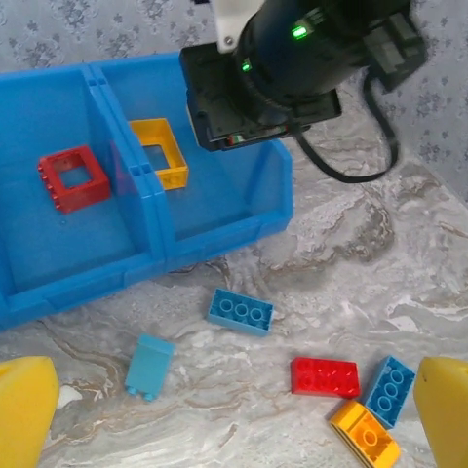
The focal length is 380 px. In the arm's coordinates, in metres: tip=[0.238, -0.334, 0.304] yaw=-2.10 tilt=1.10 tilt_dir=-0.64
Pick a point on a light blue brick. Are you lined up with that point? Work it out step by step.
Light blue brick: at (152, 356)
Going straight down, the gripper lands: below the image
Offset right in the image ~ -0.025 m
Offset up in the image ~ 0.084 m
Image right, in the arm's axes = (cos(yaw), sin(yaw)) = (cos(-2.10), sin(-2.10)) = (-0.505, -0.863)
Image up, in the arm's axes = (-sin(yaw), cos(yaw)) = (0.863, -0.505)
Move = offset right * image right + offset up * image up = -0.025 * (-0.505, -0.863) + 0.084 * (0.863, -0.505) = (0.085, -0.021) m
Goal = tip + move = (0.238, -0.334) + (0.085, -0.021) = (0.323, -0.355) m
Distance to move = sqrt(0.085**2 + (-0.021)**2) = 0.088 m
Lined up (within 0.02 m)? 0.088 >= 0.02, so no
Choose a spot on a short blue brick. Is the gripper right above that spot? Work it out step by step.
Short blue brick: at (239, 312)
Going straight down, the gripper lands: below the image
Offset right in the image ~ 0.059 m
Offset up in the image ~ 0.145 m
Image right, in the arm's axes = (cos(yaw), sin(yaw)) = (cos(-2.10), sin(-2.10)) = (-0.505, -0.863)
Image up, in the arm's axes = (-sin(yaw), cos(yaw)) = (0.863, -0.505)
Move = offset right * image right + offset up * image up = 0.059 * (-0.505, -0.863) + 0.145 * (0.863, -0.505) = (0.095, -0.124) m
Goal = tip + move = (0.238, -0.334) + (0.095, -0.124) = (0.333, -0.458) m
Distance to move = sqrt(0.095**2 + (-0.124)**2) = 0.156 m
Lined up (within 0.02 m)? 0.156 >= 0.02, so no
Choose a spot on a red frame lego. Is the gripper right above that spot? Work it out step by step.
Red frame lego: at (72, 199)
Going straight down, the gripper lands: below the image
Offset right in the image ~ -0.134 m
Offset up in the image ~ 0.260 m
Image right, in the arm's axes = (cos(yaw), sin(yaw)) = (cos(-2.10), sin(-2.10)) = (-0.505, -0.863)
Image up, in the arm's axes = (-sin(yaw), cos(yaw)) = (0.863, -0.505)
Move = offset right * image right + offset up * image up = -0.134 * (-0.505, -0.863) + 0.260 * (0.863, -0.505) = (0.292, -0.016) m
Goal = tip + move = (0.238, -0.334) + (0.292, -0.016) = (0.530, -0.350) m
Distance to move = sqrt(0.292**2 + (-0.016)**2) = 0.292 m
Lined up (within 0.02 m)? 0.292 >= 0.02, so no
